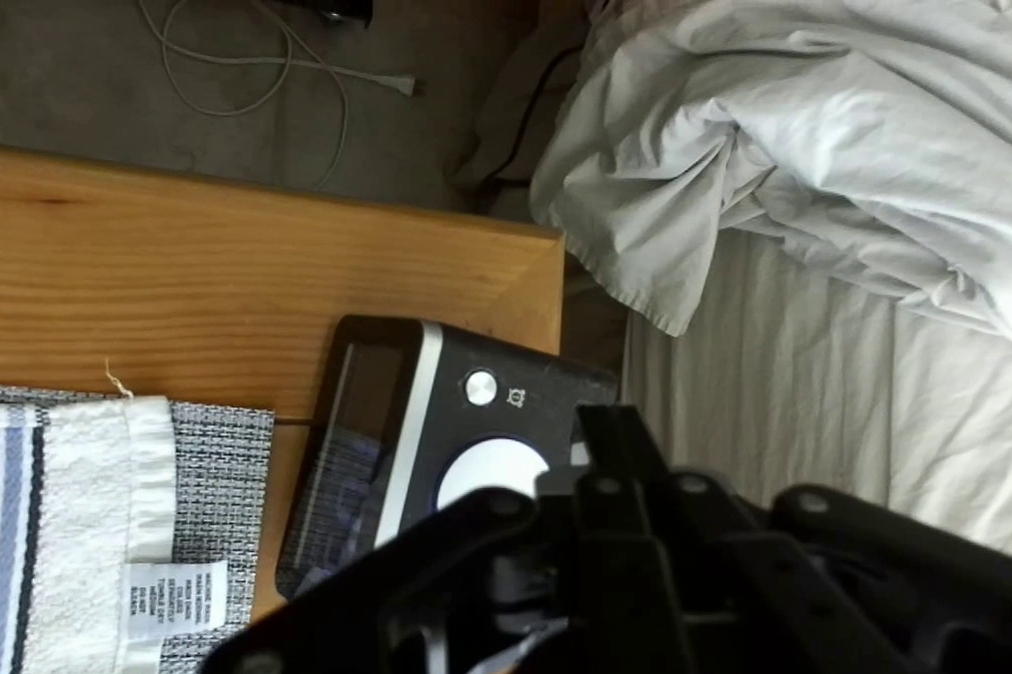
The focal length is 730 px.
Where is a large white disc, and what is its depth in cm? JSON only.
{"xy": [490, 466], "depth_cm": 22.7}
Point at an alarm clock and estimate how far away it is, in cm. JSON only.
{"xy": [436, 418], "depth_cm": 21.9}
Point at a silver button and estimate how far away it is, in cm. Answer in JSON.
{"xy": [481, 387], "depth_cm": 22.3}
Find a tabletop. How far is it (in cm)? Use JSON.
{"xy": [135, 270], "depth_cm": 24.7}
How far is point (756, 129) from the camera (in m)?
0.410
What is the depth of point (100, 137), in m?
0.812
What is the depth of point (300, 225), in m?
0.267
